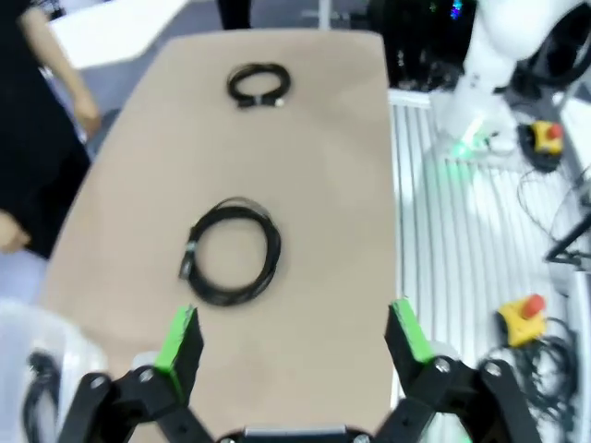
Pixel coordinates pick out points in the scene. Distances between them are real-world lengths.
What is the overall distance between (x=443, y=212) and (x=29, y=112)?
91.4cm

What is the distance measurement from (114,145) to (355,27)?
75.98 inches

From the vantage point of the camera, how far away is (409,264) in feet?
2.023

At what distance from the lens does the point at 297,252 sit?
1.591ft

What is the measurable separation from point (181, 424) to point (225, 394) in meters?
0.365

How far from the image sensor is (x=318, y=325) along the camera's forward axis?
43.3 centimetres

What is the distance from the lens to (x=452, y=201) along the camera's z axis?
676 millimetres

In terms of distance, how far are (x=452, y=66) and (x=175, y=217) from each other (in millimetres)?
2064

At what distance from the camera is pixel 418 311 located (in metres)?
0.572

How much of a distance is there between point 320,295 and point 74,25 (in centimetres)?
155.2

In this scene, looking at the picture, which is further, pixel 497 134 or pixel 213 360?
pixel 497 134

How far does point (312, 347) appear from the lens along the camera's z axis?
420 millimetres

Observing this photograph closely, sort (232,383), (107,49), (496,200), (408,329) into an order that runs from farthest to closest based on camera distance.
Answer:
(107,49), (496,200), (232,383), (408,329)

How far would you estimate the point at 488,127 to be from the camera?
67.7 centimetres

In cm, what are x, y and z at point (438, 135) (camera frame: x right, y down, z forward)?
(36.1, -23.1, 76.5)

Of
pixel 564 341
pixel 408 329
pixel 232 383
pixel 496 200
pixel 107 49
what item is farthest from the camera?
pixel 107 49

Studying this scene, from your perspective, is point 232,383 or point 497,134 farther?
point 497,134

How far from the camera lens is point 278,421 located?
0.376 metres

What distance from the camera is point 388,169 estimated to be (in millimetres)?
547

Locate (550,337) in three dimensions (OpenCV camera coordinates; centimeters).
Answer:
(52.4, 22.4, 51.3)

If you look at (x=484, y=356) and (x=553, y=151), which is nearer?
(x=484, y=356)

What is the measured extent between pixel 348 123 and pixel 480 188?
0.356 m

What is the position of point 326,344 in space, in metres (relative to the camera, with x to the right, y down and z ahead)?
(0.043, 0.154, 0.420)
